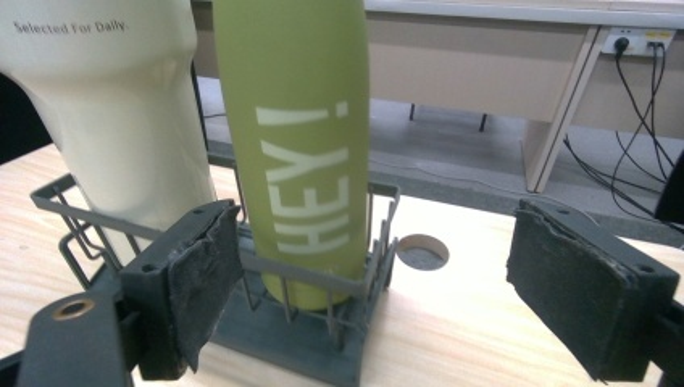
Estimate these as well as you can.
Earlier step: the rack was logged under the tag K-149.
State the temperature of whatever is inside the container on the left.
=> I can't tell the temperature of its contents from a photo.
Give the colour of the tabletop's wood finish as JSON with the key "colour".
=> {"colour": "light beige"}
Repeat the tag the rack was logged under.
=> K-149
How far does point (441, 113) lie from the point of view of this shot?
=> 2.284 meters, roughly.
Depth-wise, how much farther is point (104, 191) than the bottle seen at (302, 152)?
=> Close to 0.054 meters.
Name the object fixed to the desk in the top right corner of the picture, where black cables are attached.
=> It is a power outlet with black plugs in it.
